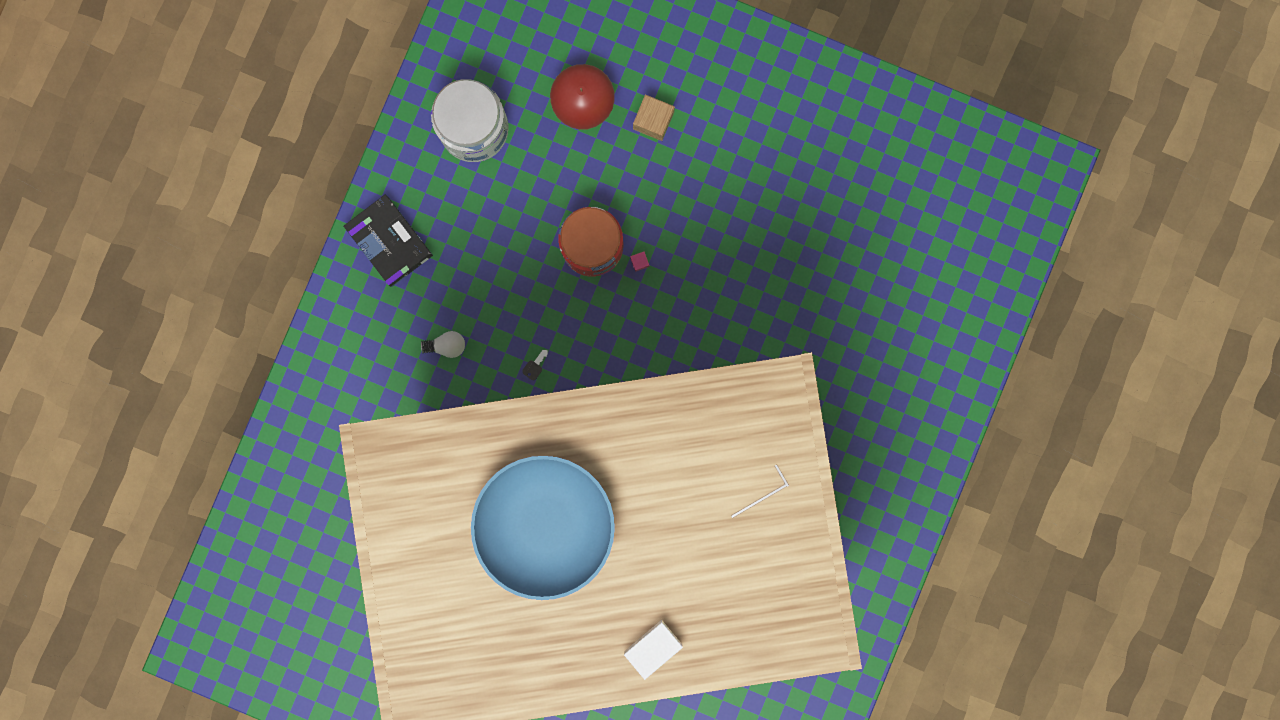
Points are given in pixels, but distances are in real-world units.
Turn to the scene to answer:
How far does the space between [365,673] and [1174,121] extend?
68.07 inches

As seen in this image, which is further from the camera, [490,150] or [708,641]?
[490,150]

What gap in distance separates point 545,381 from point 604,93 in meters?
0.362

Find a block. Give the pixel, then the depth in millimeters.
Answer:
(639,261), 2084 millimeters

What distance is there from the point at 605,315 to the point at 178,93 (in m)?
1.201

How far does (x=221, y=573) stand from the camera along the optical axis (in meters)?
2.083

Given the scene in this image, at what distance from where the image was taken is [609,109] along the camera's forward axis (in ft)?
6.771

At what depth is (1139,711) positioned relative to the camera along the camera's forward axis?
2881mm

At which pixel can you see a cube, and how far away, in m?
(653, 117), 2.072 m

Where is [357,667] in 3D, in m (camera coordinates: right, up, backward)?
(-0.349, -0.380, -2.077)

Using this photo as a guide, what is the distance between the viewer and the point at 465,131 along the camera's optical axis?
6.576 feet

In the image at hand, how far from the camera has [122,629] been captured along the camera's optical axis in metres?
2.887

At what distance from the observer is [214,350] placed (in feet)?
9.550

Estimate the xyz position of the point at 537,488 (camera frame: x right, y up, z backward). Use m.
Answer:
(-0.093, -0.116, -1.519)

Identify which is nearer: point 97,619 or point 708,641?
point 708,641

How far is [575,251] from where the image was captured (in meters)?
2.008

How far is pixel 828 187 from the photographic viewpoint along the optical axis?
2.107 meters

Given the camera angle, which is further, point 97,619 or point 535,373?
point 97,619

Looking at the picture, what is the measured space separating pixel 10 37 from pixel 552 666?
76.41 inches
